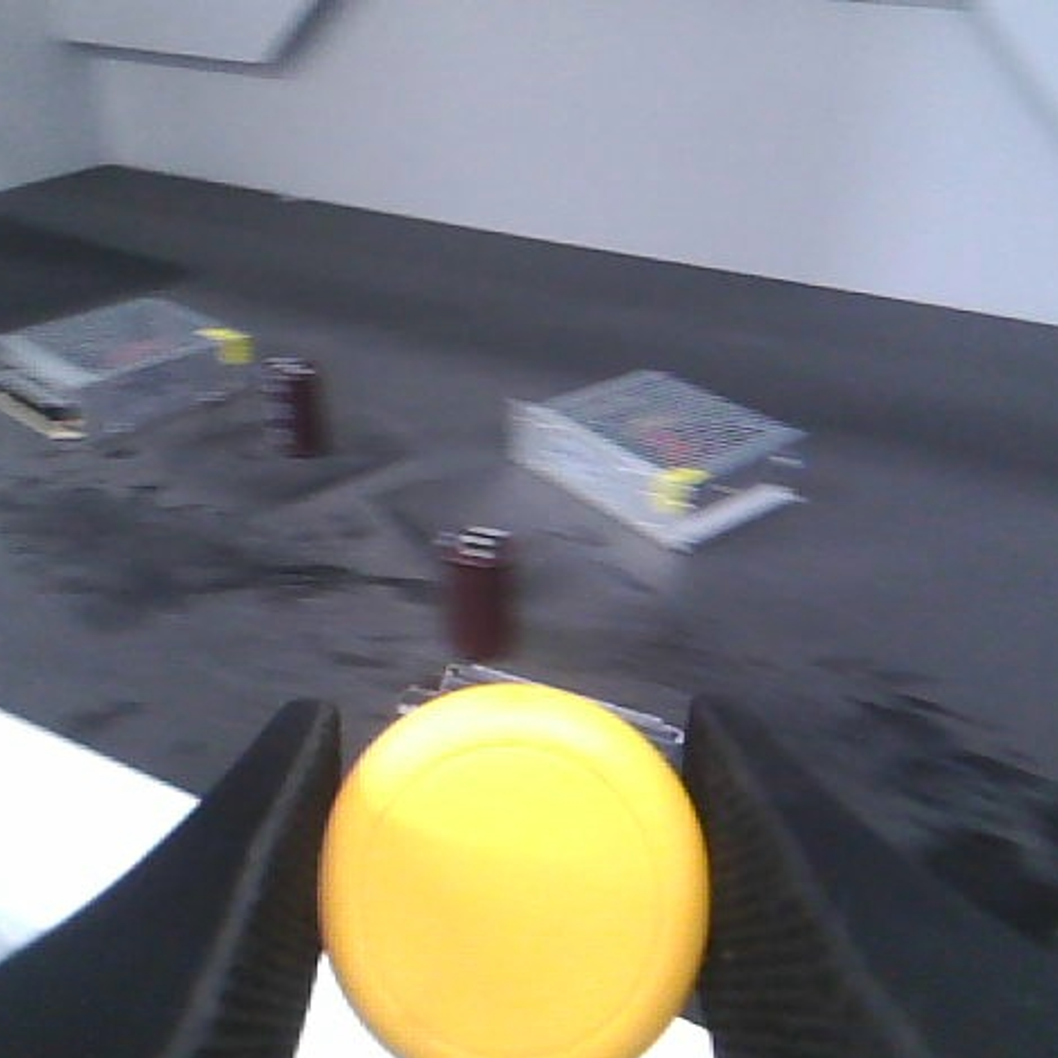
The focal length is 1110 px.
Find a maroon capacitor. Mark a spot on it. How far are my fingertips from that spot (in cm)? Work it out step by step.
Where the fingertips would meet: at (511, 780), depth ~ 12.0 cm
Maroon capacitor: at (476, 557), depth ~ 46.3 cm
Ahead = object depth - fingertip depth = 46.3 - 12.0 = 34.3 cm
Right of the fingertips ~ -1.4 cm
Down from the fingertips ~ -0.7 cm
Straight-line distance = sqrt(ahead**2 + right**2 + down**2) = sqrt(34.3**2 + (-1.4)**2 + (-0.7)**2) = 34.3 cm
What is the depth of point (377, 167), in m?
1.10
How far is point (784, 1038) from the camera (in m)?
0.09
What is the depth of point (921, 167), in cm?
88.3
